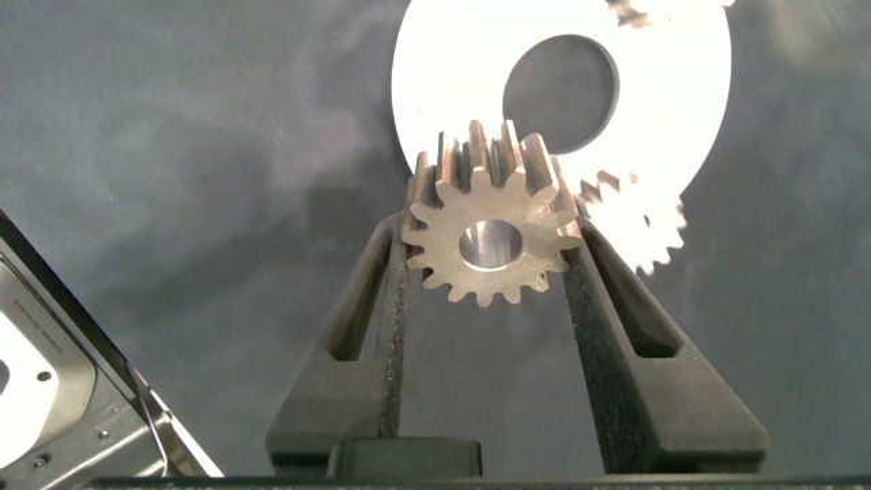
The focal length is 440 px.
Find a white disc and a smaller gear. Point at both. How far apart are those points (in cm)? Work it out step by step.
White disc: pixel (464, 41), depth ≈ 17.5 cm
Smaller gear: pixel (636, 215), depth ≈ 17.2 cm
Gap across the image ≈ 9.6 cm
Depth gap = 17.5 − 17.2 = 0.3 cm
Total distance = √(gap across the image² + depth gap²) = √(9.6² + 0.3²) = 9.6 cm
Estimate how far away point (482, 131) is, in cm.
10.5
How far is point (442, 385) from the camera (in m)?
0.240
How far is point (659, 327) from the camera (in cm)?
8.2
